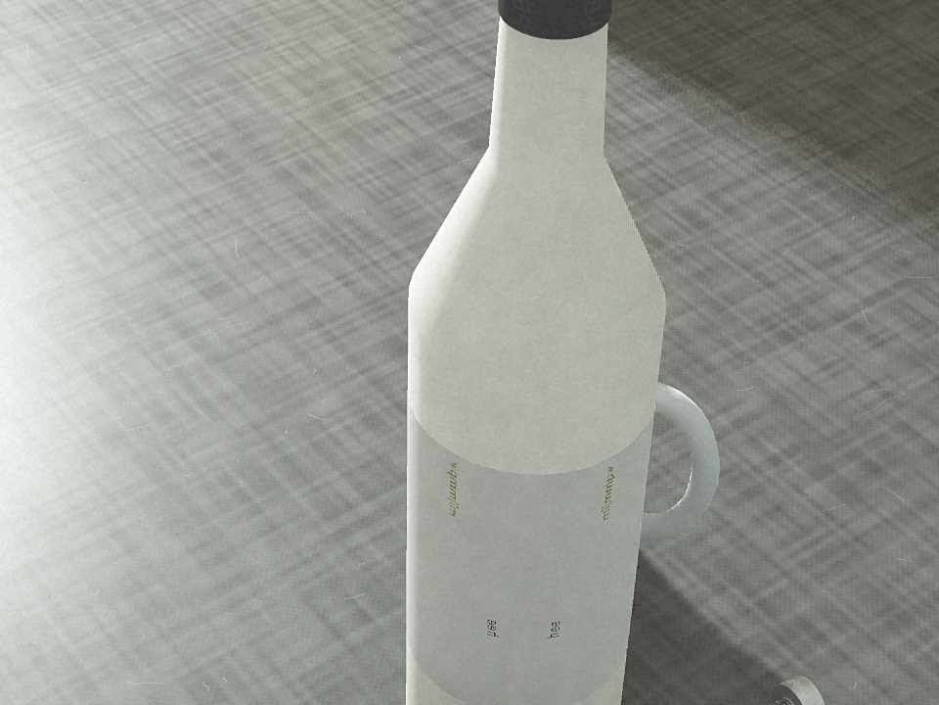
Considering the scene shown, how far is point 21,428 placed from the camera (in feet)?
2.692

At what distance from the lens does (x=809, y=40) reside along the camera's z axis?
3.456 feet

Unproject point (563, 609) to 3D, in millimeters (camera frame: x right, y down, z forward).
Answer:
(30, 80, 636)

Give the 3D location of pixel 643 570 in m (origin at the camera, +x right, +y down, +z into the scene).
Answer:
(0.066, 0.082, 0.770)

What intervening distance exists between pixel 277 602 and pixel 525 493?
7.27 inches

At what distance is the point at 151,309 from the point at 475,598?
0.296 metres

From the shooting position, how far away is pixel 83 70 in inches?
40.02

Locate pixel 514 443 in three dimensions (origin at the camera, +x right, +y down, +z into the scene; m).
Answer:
(0.013, 0.026, 0.587)

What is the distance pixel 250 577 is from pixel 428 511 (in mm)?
157

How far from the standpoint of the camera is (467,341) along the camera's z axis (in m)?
0.573

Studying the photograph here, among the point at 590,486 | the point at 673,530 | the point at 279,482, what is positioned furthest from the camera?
the point at 279,482

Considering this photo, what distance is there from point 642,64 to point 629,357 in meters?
0.480

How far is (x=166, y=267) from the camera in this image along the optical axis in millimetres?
900

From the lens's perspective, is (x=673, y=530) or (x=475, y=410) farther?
(x=673, y=530)

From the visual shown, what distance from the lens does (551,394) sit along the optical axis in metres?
0.573

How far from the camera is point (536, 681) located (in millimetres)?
656

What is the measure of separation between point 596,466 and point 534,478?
0.019 metres

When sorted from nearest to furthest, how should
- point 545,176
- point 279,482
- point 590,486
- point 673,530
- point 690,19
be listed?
point 545,176, point 590,486, point 673,530, point 279,482, point 690,19

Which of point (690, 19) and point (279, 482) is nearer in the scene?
point (279, 482)

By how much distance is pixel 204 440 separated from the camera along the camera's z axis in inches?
32.20

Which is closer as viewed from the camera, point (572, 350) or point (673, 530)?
point (572, 350)

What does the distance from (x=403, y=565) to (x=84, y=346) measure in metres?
0.184

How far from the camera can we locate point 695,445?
27.98 inches
